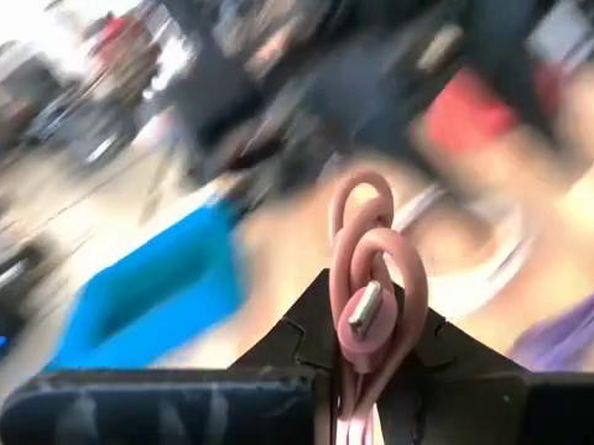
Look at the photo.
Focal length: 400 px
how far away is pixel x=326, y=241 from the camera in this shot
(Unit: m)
0.487 meters.
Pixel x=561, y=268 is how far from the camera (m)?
0.290 meters.
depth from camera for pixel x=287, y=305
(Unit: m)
0.445 meters.
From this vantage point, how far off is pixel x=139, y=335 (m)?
0.510 meters.
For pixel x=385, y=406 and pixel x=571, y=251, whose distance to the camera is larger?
Pixel x=571, y=251.
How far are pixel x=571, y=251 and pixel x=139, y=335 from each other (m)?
0.476 meters.
